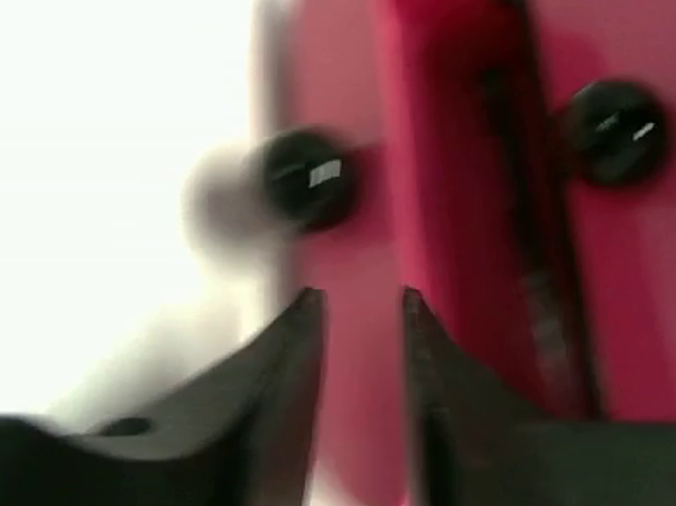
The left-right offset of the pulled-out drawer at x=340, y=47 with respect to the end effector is 0.4 inches to the left.
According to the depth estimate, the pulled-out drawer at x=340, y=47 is 8.3 inches from the camera.
